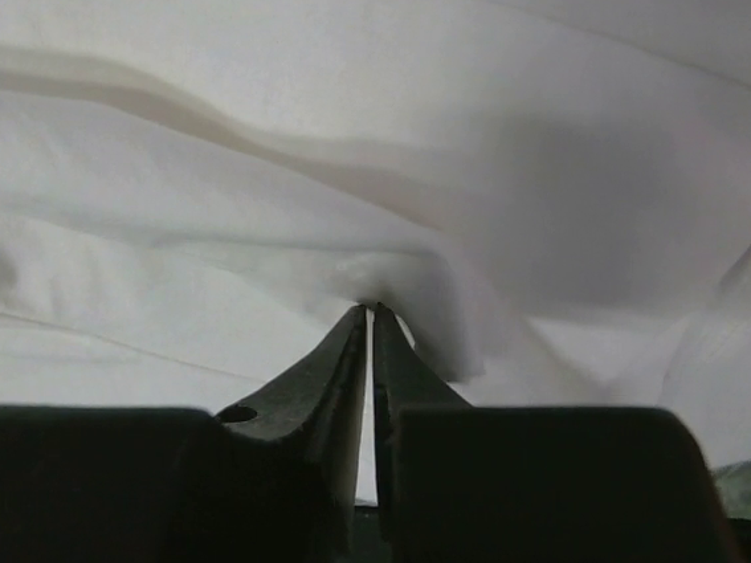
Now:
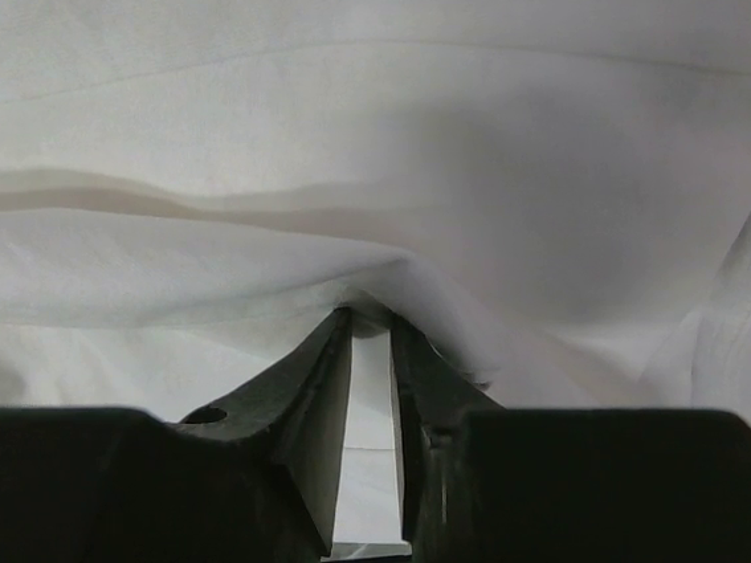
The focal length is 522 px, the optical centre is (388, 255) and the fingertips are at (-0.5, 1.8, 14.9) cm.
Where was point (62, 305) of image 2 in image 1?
[88, 214]
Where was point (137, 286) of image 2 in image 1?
[167, 213]
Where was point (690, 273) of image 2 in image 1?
[690, 282]
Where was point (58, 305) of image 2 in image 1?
[84, 213]
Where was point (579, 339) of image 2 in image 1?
[568, 338]
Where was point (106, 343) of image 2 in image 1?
[113, 253]
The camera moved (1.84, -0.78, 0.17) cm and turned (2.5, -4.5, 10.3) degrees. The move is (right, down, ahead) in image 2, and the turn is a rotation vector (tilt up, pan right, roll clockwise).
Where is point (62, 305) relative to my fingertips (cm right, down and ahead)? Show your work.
In image 1: (88, 214)
Lens distortion: small
Without the rotation = (88, 214) rotated by (-2.5, 4.5, -10.3) degrees = (140, 286)
Shift in x = 140 − 62 = 78 px
Pixels from centre = 140 − 388 = -248 px
Depth = (focal length × move right − pixels from centre × move ahead) ÷ shift = (522 × 1.84 − (-248) × 0.17) ÷ 78 = (960.48 − (-42.16)) ÷ 78 = 1002.64 ÷ 78 = 12.9 cm
Right of the camera = (x − centre x) × depth ÷ focal length = (62 − 388) × 12.9 ÷ 522 = -8.1 cm
Down from the camera = (y − centre y) × depth ÷ focal length = (305 − 255) × 12.9 ÷ 522 = 1.2 cm
From the fingertips = (right, down, depth) − fingertips = (-8.1, 1.2, 12.9) − (-0.5, 1.8, 14.9) = (-7.6, -0.6, -2.0) cm
Would closing now pinch that exact spot? no
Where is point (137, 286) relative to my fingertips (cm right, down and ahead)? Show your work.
In image 1: (167, 213)
Lens distortion: small
Without the rotation = (167, 213) rotated by (-2.5, 4.5, -10.3) degrees = (212, 272)
Shift in x = 212 − 137 = 75 px
Pixels from centre = 212 − 388 = -176 px
Depth = (focal length × move right − pixels from centre × move ahead) ÷ shift = (522 × 1.84 − (-176) × 0.17) ÷ 75 = (960.48 − (-29.92)) ÷ 75 = 990.4 ÷ 75 = 13.2 cm
Right of the camera = (x − centre x) × depth ÷ focal length = (137 − 388) × 13.2 ÷ 522 = -6.3 cm
Down from the camera = (y − centre y) × depth ÷ focal length = (286 − 255) × 13.2 ÷ 522 = 0.8 cm
From the fingertips = (right, down, depth) − fingertips = (-6.3, 0.8, 13.2) − (-0.5, 1.8, 14.9) = (-5.8, -1.0, -1.7) cm
Would closing now pinch that exact spot? no
